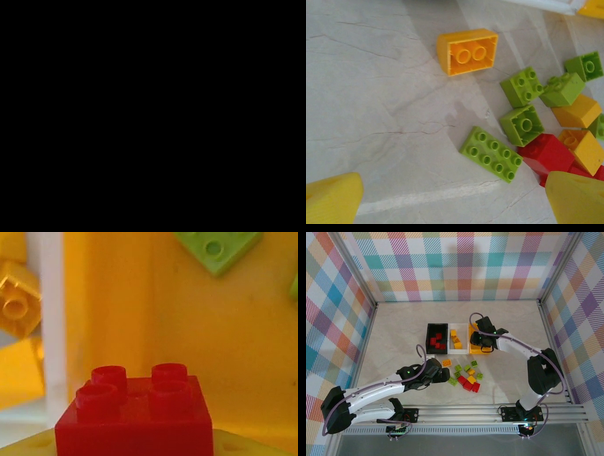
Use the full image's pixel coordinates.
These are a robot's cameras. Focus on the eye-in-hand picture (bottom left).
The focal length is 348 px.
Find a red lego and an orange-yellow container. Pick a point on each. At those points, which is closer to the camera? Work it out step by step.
Red lego: at (137, 443), depth ≈ 6.2 cm
Orange-yellow container: at (280, 368), depth ≈ 16.7 cm
Comparison: 6.2 < 16.7
Closer: red lego
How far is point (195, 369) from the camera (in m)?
0.180
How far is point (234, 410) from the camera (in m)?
0.173
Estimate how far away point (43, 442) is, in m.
0.081
